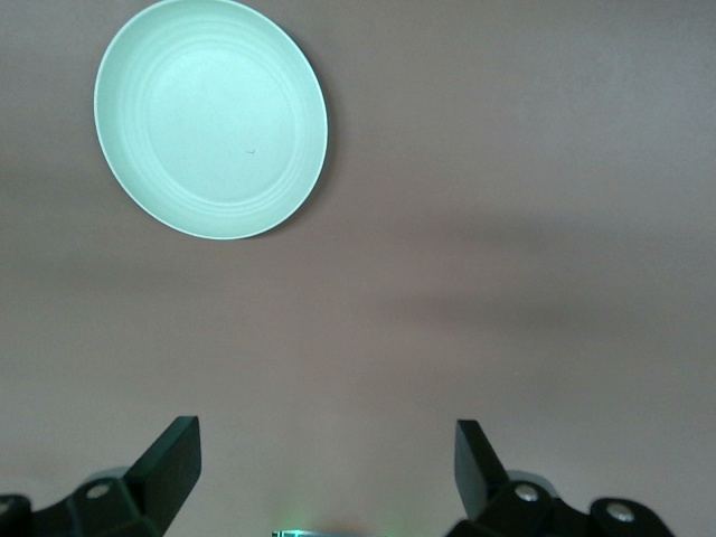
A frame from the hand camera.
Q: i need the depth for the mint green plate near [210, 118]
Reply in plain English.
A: In this image, the depth of the mint green plate near [210, 118] is roughly 438 millimetres.
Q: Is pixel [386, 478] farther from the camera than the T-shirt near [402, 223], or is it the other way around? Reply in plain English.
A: I can't find the T-shirt in this picture.
